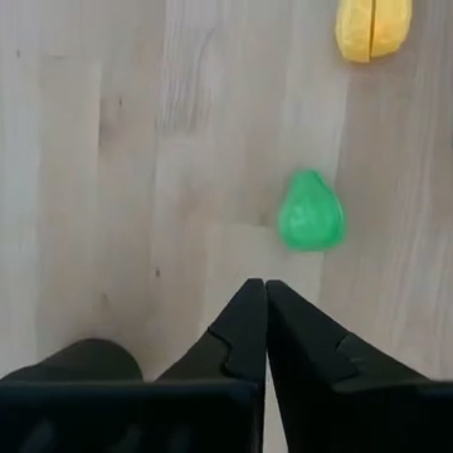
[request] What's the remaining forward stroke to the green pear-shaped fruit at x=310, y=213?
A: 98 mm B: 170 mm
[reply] B
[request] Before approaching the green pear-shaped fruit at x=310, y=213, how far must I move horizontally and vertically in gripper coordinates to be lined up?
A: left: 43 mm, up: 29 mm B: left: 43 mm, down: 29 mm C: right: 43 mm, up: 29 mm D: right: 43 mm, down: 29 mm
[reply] D
